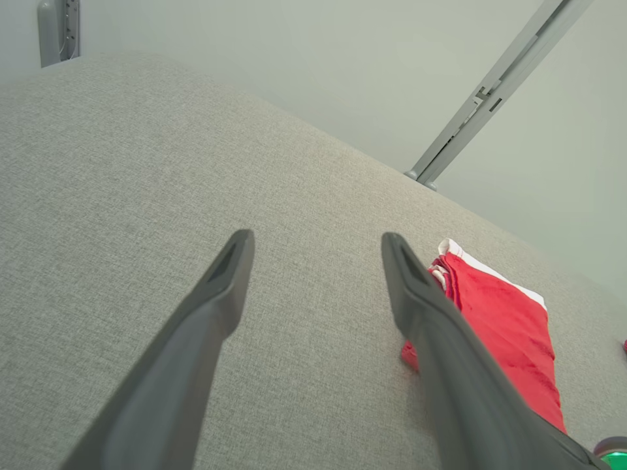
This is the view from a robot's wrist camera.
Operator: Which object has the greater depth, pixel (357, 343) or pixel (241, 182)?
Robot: Pixel (241, 182)
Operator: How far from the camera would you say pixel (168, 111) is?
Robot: 349 mm
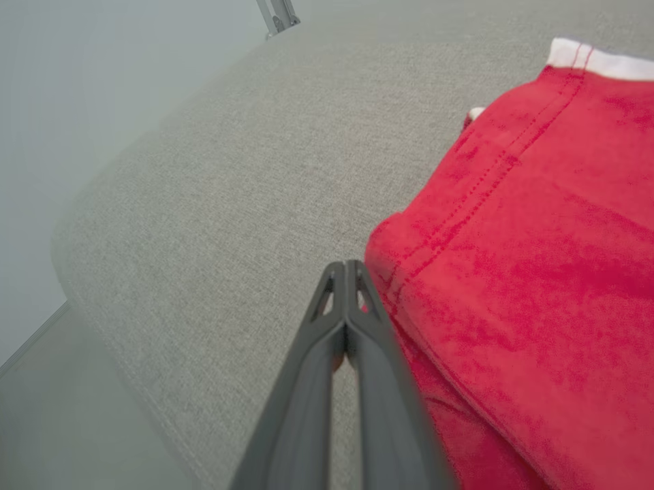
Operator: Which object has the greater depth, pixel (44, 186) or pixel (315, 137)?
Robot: Pixel (44, 186)
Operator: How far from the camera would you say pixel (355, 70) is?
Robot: 315 mm
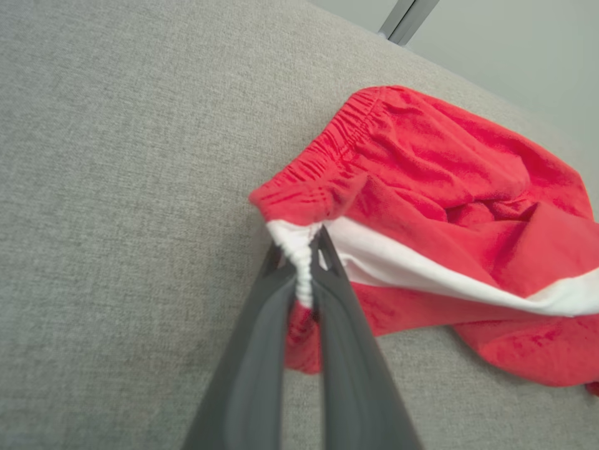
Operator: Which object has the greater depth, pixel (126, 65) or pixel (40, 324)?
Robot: Pixel (126, 65)
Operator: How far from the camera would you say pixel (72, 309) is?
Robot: 102 mm
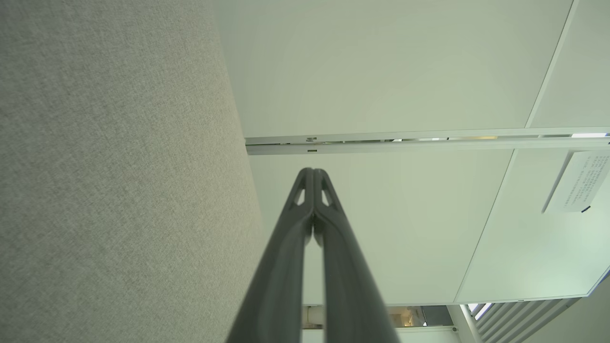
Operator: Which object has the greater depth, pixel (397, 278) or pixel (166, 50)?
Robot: Pixel (397, 278)
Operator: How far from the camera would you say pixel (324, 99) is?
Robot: 754 mm
